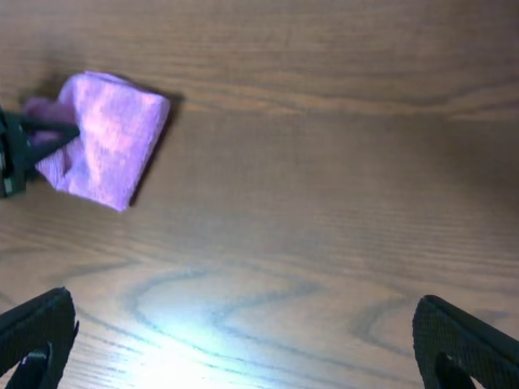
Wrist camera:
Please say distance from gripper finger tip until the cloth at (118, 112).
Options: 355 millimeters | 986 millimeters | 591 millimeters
355 millimeters

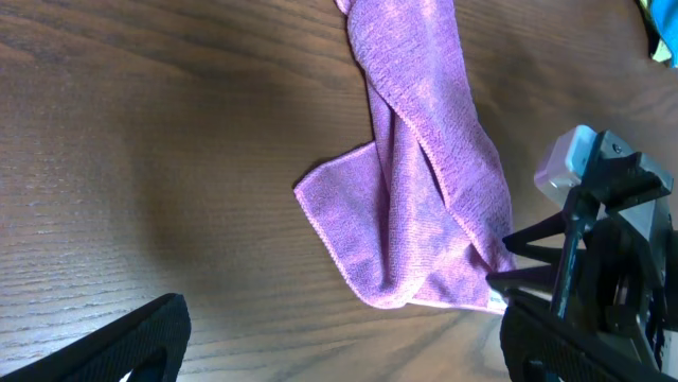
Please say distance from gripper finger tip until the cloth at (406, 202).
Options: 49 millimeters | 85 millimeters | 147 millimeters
147 millimeters

